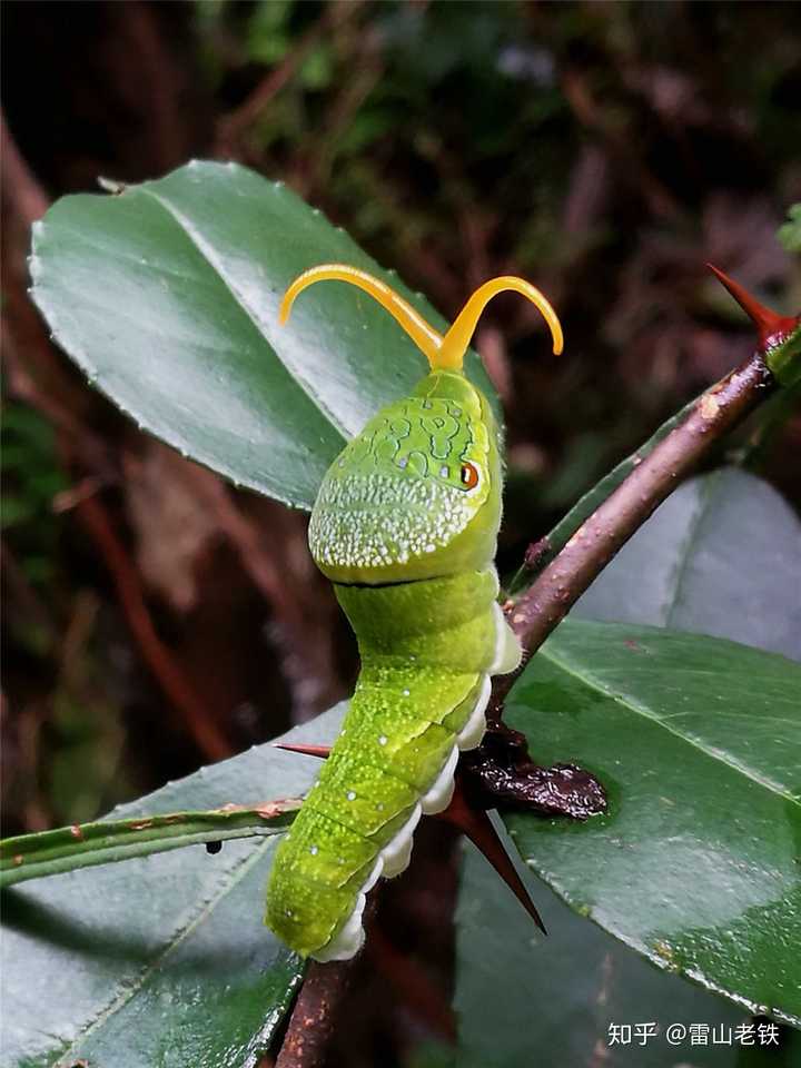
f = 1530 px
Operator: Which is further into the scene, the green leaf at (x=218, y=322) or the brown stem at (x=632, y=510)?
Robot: the green leaf
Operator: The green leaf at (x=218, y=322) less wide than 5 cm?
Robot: yes
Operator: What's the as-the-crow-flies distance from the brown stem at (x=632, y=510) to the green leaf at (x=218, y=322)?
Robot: approx. 4.3 cm
